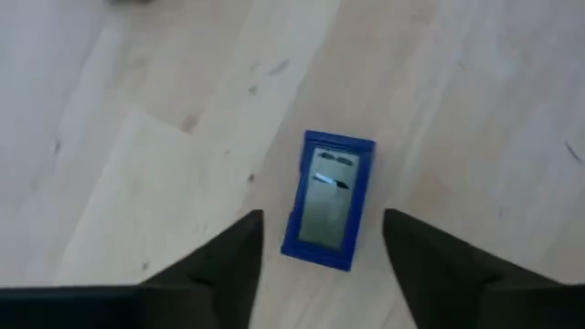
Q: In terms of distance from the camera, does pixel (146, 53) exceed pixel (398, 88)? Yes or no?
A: yes
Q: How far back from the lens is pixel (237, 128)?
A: 169 mm
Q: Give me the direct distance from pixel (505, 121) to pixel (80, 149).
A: 245 mm
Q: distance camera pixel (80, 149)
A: 190 mm
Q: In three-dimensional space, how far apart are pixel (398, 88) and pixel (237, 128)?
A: 90 mm
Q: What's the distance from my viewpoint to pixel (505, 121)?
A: 142 mm
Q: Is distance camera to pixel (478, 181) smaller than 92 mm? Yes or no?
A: no
